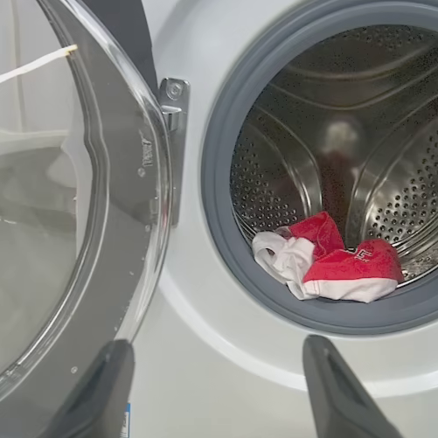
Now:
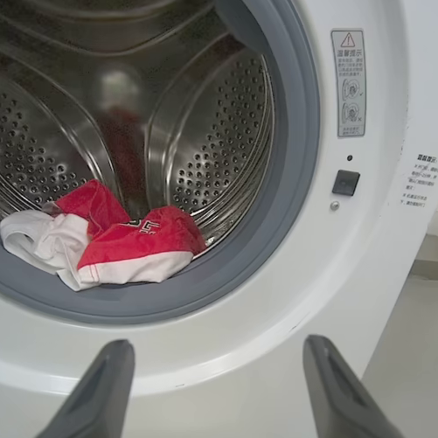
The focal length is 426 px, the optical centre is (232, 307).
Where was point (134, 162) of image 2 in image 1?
[339, 198]
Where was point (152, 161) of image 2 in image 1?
[357, 199]
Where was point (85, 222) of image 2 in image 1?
[312, 245]
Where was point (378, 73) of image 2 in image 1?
out of view
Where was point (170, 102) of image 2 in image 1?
[384, 149]
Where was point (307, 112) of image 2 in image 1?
out of view
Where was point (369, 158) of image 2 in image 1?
out of view
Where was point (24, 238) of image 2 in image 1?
[268, 253]
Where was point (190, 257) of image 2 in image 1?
[395, 284]
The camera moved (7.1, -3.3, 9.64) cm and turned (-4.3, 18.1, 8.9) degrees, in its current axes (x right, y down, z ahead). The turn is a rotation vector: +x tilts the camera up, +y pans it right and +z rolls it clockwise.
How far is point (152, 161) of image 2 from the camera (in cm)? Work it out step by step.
Match in image 1: (357, 199)
Lens distortion: small
Without the rotation = (357, 199) rotated by (4.3, -18.1, -8.9) degrees = (200, 161)
Parallax in x = 200 - 152 = 48 px
Pixels from centre = 200 - 232 = -32 px
Depth = (focal length * move right - pixels from centre * move ahead) / parallax = (426 * 7.1 - (-32) * 9.64) / 48 = (3024.6 - (-308.48)) / 48 = 3333.08 / 48 = 69.4 cm
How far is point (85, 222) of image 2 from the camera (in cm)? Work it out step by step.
Match in image 1: (312, 245)
Lens distortion: small
Without the rotation = (312, 245) rotated by (4.3, -18.1, -8.9) degrees = (164, 211)
Parallax in x = 164 - 85 = 79 px
Pixels from centre = 164 - 232 = -68 px
Depth = (focal length * move right - pixels from centre * move ahead) / parallax = (426 * 7.1 - (-68) * 9.64) / 79 = (3024.6 - (-655.52)) / 79 = 3680.12 / 79 = 46.6 cm
